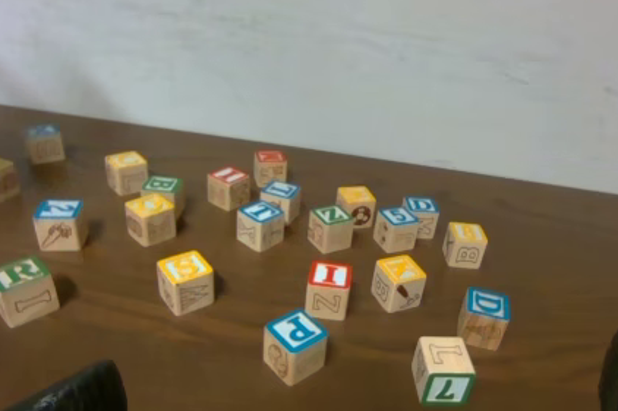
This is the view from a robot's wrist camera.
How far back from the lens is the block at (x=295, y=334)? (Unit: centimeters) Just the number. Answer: 29.3
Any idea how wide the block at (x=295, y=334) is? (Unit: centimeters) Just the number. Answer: 4.3
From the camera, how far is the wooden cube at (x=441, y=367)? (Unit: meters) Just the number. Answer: 0.286
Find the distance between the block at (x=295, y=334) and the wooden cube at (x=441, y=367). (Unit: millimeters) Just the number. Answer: 91
